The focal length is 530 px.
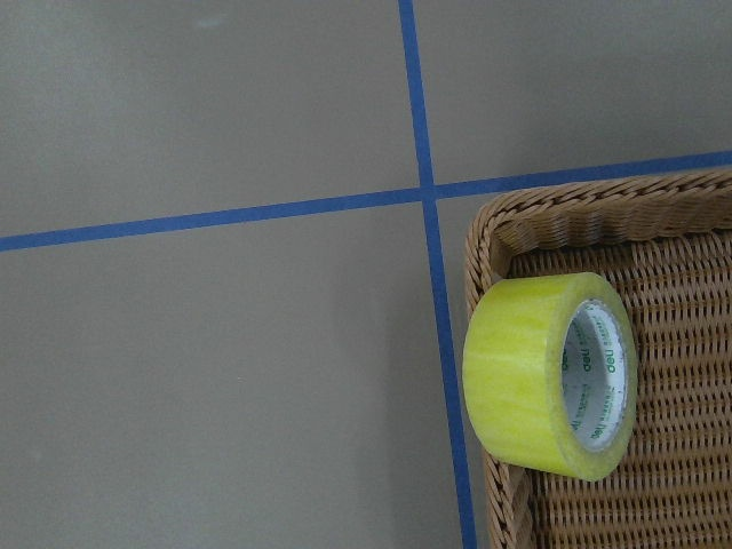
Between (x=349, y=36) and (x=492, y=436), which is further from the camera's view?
(x=349, y=36)

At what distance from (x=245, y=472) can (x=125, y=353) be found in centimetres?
12.3

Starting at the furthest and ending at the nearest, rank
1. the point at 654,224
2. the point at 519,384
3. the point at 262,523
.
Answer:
the point at 262,523
the point at 654,224
the point at 519,384

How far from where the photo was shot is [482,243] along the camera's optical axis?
1.034ft

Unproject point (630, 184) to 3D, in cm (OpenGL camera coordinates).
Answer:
(15.4, 5.4, -30.9)

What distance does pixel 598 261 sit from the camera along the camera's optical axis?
0.363 m

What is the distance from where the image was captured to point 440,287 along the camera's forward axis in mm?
379

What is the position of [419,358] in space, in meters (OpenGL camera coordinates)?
(0.038, -0.058, -0.378)

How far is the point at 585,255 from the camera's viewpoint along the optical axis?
36.4 cm

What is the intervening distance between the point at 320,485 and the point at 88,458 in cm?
17.0

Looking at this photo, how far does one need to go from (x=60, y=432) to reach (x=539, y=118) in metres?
0.415

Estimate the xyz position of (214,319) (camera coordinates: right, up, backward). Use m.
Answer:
(-0.110, -0.031, -0.385)

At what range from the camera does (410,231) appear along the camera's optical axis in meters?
0.381

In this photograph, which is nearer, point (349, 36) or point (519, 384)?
point (519, 384)

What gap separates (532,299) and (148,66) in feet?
1.046

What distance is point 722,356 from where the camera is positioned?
0.355 meters

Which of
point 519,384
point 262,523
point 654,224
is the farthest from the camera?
point 262,523

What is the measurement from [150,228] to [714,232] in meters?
0.395

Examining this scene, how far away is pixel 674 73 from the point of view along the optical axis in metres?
0.378

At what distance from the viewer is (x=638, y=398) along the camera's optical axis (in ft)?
1.170

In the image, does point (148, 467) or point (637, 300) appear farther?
point (148, 467)

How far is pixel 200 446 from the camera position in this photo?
15.01 inches

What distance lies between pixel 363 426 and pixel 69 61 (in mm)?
345
